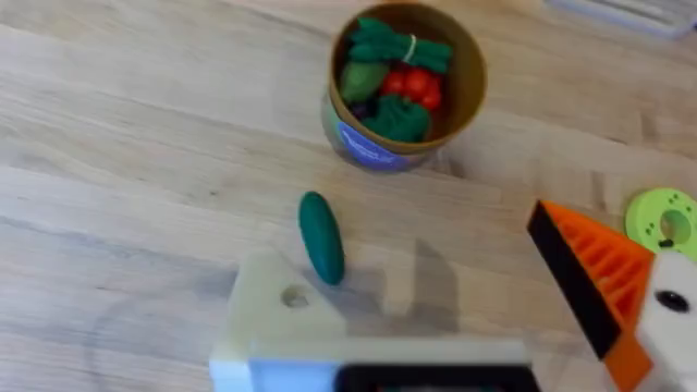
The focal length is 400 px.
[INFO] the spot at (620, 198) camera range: 44.4 cm.
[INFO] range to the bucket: 36.8 cm.
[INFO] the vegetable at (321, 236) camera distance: 35.8 cm.
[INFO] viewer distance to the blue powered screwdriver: No blue powered screwdriver visible.
